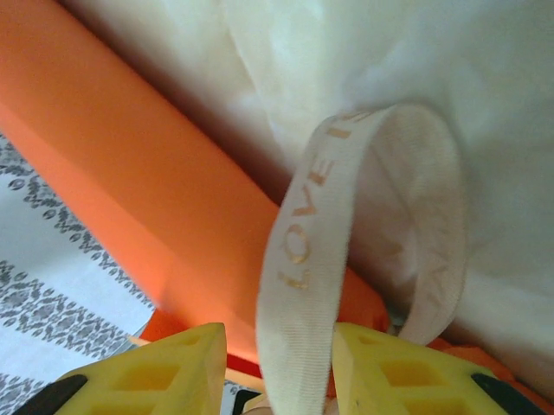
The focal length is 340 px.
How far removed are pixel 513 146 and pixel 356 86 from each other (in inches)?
1.46

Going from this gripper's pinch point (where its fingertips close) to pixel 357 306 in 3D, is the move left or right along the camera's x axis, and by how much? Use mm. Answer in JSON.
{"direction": "right", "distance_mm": 29}

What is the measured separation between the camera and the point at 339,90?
8.9 centimetres

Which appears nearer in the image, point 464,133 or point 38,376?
point 464,133

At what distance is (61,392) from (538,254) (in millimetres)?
103

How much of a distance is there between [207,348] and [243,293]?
0.146 ft

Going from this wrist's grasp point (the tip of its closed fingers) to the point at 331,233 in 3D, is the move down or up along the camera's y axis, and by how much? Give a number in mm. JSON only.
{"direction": "up", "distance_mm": 30}

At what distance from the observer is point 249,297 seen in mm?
118

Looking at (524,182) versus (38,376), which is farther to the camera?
(38,376)

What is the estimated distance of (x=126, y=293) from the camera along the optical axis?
61.9 cm

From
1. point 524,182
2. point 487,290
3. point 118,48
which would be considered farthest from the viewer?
point 118,48

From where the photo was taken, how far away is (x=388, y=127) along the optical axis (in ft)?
0.281

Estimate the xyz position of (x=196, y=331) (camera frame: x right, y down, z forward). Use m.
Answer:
(-0.020, 0.030, 0.084)

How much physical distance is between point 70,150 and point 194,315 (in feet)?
0.267

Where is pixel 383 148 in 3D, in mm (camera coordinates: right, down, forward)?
(29, -17, 92)

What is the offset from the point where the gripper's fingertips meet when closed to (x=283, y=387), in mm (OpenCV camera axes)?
(1, 16, 4)

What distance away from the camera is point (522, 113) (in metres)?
0.062

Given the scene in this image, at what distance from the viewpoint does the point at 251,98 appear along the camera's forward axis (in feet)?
0.395

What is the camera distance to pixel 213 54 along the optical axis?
11.9 cm

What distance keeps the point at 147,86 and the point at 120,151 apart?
0.134 ft

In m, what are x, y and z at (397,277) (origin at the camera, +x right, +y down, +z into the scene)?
(0.047, 0.026, 0.131)

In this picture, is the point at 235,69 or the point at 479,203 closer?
the point at 479,203

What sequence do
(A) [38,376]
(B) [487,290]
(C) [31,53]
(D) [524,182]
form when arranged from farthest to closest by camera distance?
(A) [38,376], (C) [31,53], (B) [487,290], (D) [524,182]

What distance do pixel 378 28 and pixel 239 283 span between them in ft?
0.285

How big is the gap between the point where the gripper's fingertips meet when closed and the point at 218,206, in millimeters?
54

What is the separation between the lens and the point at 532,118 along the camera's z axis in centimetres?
6.1

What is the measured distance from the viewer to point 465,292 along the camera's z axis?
0.354 feet
